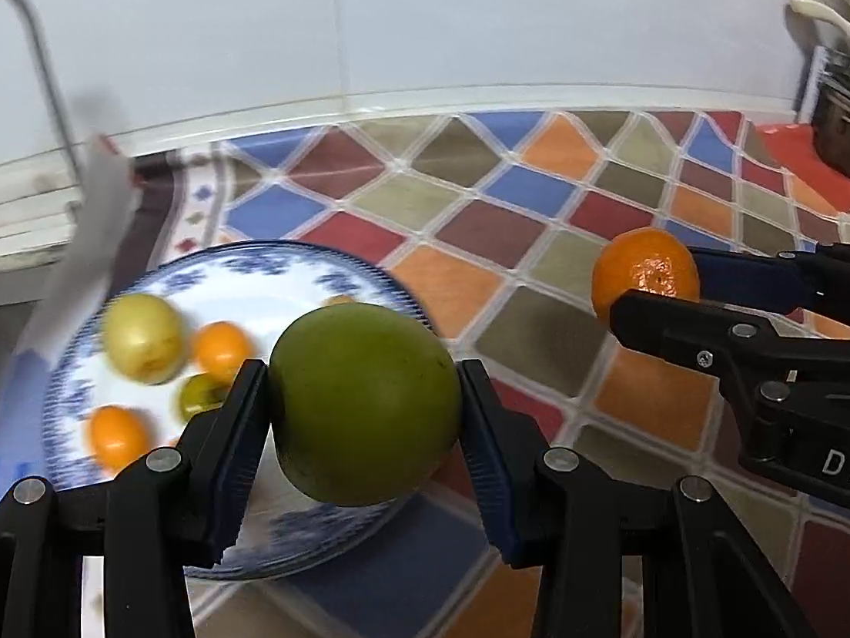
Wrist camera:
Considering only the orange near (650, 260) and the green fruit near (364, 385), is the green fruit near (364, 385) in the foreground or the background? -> The foreground.
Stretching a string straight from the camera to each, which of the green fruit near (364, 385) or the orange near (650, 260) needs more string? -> The orange.
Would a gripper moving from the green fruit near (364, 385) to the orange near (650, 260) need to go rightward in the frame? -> Yes.
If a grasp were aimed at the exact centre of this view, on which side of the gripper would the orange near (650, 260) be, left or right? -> Right.
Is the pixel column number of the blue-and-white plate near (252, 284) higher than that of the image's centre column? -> No.
